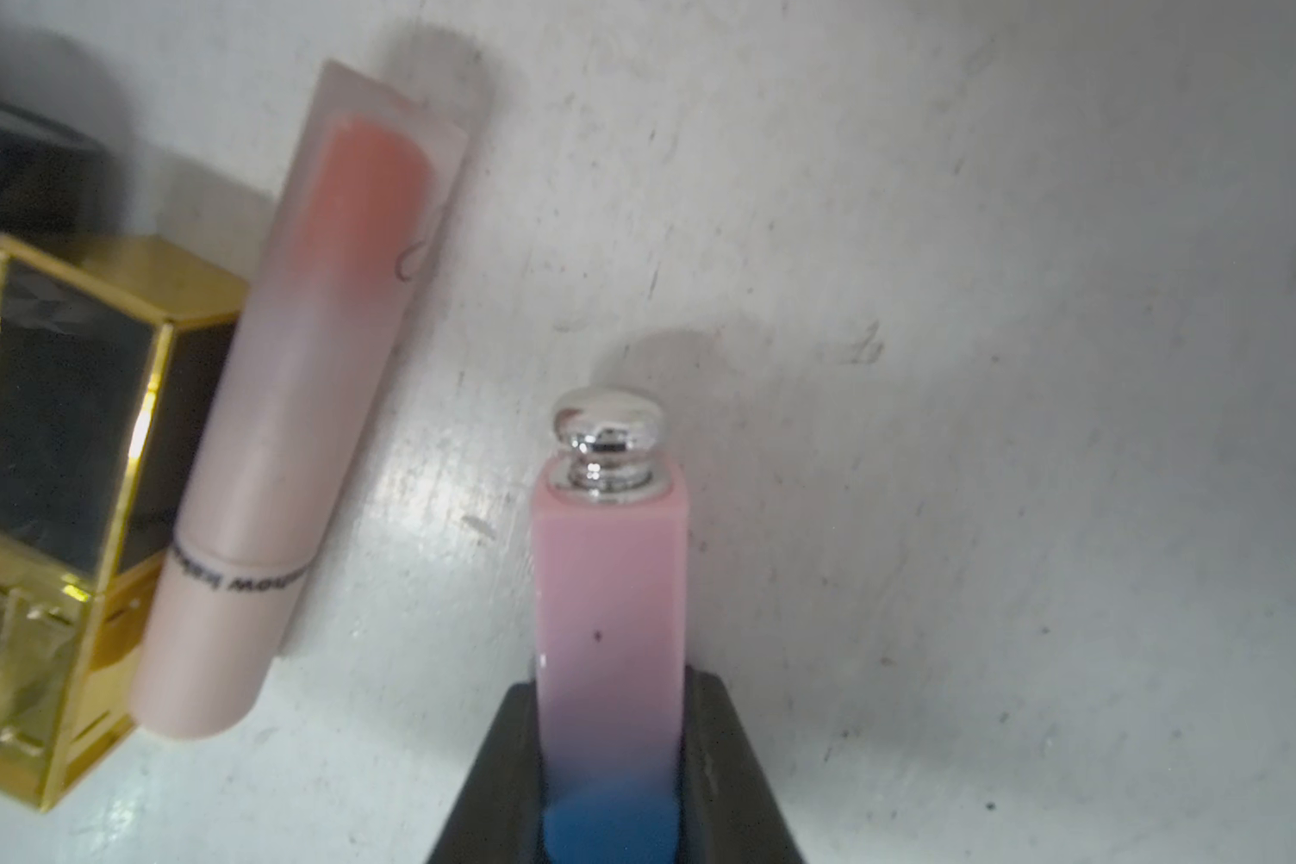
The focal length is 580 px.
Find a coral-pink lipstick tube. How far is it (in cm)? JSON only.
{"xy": [376, 162], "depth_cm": 6.8}
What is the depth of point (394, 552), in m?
0.095
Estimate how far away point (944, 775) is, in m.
0.095
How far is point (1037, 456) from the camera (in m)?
0.083
